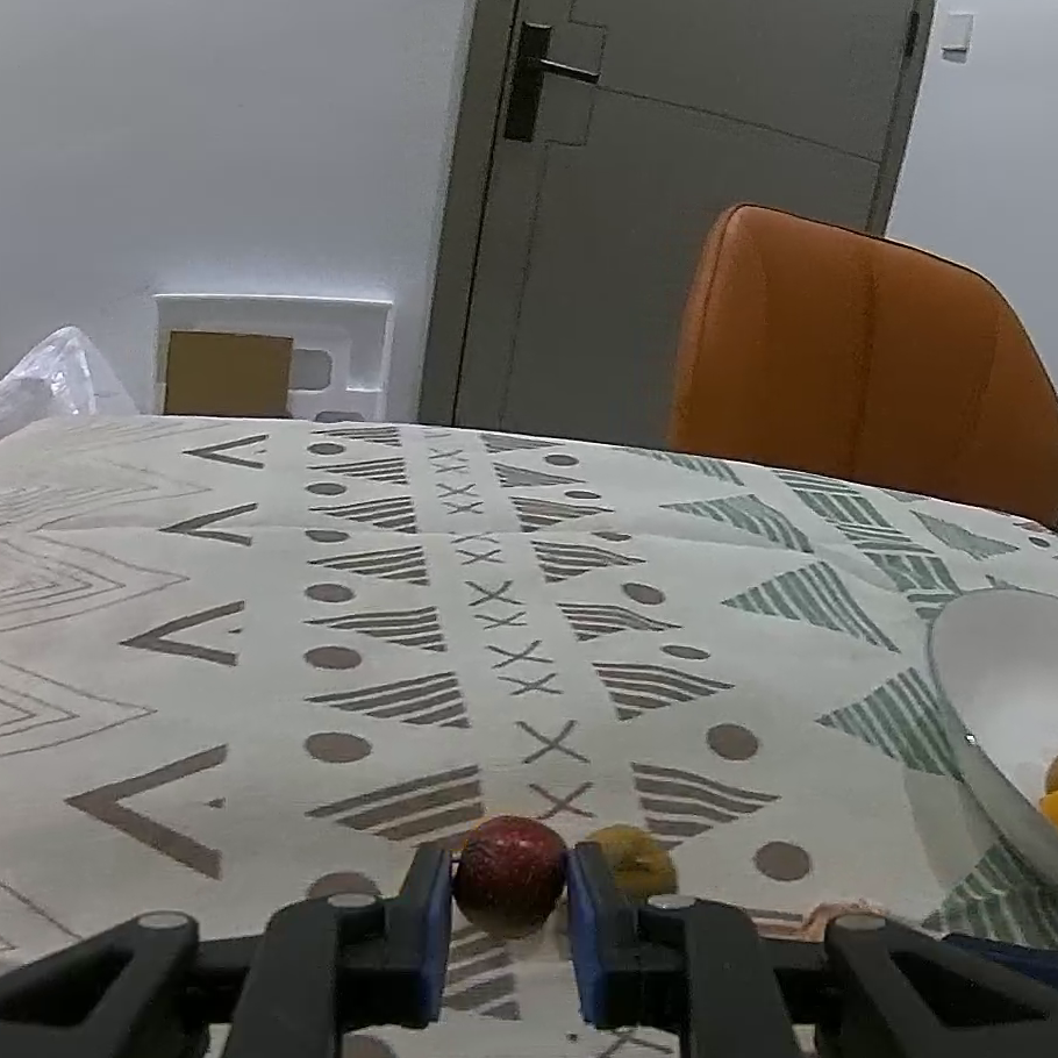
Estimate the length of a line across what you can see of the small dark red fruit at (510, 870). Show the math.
Real size: about 2.1 cm
Endpoints: (496, 934), (523, 818)
Apparent size = sqrt((523 - 496)^2 + (934 - 818)^2) = 119 px
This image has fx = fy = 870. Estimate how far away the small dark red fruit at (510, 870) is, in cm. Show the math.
Depth = focal length * real size / apparent size = 870 * 2.1 / 119 = 15.4 cm
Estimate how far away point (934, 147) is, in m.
1.314
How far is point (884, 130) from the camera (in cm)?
138.8
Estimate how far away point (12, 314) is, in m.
1.397
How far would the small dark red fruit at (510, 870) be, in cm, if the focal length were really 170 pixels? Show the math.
Depth = focal length * real size / apparent size = 170 * 2.1 / 119 = 3.0 cm
